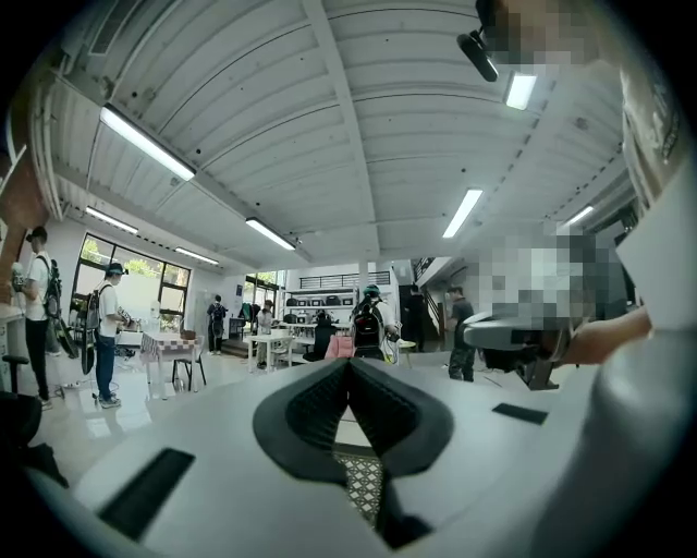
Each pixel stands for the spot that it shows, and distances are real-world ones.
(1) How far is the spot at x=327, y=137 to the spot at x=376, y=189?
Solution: 0.98 m.
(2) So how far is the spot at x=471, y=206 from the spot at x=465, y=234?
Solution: 1.77 m.
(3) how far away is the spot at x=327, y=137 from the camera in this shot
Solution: 1.38 m.
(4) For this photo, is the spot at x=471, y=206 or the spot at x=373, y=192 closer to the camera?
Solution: The spot at x=471, y=206.
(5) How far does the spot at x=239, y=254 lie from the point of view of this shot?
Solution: 4.11 m.
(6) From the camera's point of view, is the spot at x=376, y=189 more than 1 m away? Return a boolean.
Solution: True
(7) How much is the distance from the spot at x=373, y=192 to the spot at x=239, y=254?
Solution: 3.97 m.
